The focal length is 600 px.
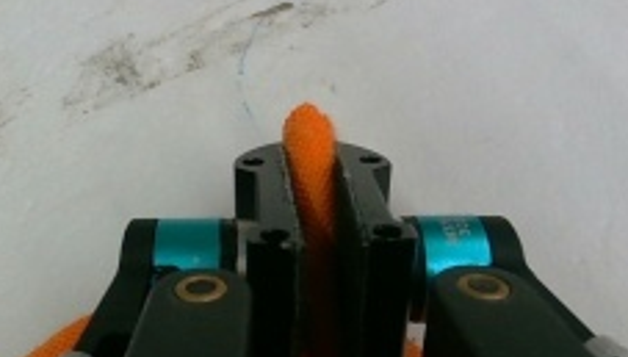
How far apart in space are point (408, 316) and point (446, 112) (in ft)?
0.178

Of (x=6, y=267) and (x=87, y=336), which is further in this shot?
(x=6, y=267)

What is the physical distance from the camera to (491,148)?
12.3 cm

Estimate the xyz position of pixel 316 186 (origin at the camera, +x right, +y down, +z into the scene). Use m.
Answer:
(0.000, 0.002, 0.106)

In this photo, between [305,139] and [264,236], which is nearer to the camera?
[264,236]

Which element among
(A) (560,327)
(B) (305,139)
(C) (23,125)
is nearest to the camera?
(A) (560,327)

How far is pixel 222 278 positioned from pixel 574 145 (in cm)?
7.9

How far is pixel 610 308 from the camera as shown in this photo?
0.105 m

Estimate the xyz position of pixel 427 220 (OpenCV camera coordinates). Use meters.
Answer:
(0.017, 0.007, 0.094)

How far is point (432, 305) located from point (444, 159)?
0.166 ft

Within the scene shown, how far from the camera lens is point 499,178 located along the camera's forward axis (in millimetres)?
119

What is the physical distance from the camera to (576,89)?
0.129 m

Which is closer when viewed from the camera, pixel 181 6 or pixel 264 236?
pixel 264 236

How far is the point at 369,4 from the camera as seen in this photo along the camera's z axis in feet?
0.477

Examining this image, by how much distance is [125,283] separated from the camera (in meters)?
0.084

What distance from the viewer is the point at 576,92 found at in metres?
0.129

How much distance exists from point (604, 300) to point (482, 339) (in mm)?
49

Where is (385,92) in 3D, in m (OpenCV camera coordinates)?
(0.015, -0.018, 0.132)

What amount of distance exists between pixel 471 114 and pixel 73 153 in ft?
0.279

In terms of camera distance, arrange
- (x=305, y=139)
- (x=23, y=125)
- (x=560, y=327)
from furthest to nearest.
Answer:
(x=23, y=125)
(x=305, y=139)
(x=560, y=327)

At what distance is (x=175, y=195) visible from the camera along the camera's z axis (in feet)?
0.399

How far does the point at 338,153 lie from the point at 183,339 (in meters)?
0.052

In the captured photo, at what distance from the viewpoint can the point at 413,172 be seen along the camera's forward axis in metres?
0.121
